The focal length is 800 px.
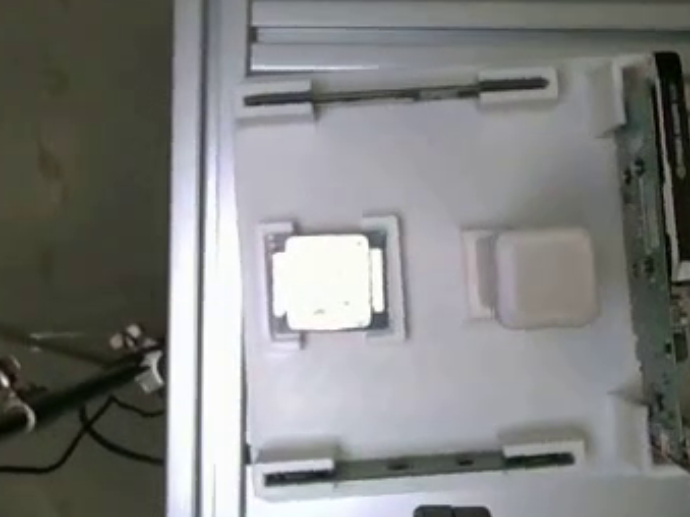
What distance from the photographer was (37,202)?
1.292 metres

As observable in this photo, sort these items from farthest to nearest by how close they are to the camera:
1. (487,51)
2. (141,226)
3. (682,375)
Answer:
(141,226)
(487,51)
(682,375)

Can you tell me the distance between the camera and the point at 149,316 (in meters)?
1.270

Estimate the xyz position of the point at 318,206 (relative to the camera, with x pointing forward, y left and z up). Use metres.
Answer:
(0.374, 0.012, 0.024)

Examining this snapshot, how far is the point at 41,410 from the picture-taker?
0.583 metres

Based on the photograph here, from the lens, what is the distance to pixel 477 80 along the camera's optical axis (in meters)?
0.347

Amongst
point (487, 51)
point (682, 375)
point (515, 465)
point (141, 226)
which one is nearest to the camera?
point (682, 375)

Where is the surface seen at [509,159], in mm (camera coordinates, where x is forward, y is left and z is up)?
(368, -77, 46)

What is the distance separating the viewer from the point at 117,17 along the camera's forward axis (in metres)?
1.283

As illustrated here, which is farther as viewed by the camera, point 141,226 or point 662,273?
point 141,226

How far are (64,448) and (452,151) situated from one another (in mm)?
1077

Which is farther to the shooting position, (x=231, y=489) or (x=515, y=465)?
(x=231, y=489)

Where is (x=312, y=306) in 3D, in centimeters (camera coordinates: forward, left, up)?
(36.1, 1.4, -2.1)

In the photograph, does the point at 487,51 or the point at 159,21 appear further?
the point at 159,21

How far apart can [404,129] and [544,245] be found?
15.8cm

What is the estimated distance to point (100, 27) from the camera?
4.219ft

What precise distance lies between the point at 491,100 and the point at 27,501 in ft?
3.825

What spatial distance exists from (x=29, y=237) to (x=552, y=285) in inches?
47.34

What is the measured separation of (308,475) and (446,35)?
8.42 inches

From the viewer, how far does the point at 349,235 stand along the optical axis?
14.16 inches

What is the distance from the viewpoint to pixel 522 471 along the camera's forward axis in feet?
1.154

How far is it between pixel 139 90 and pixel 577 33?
3.320 ft

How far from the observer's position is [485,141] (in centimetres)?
36.9
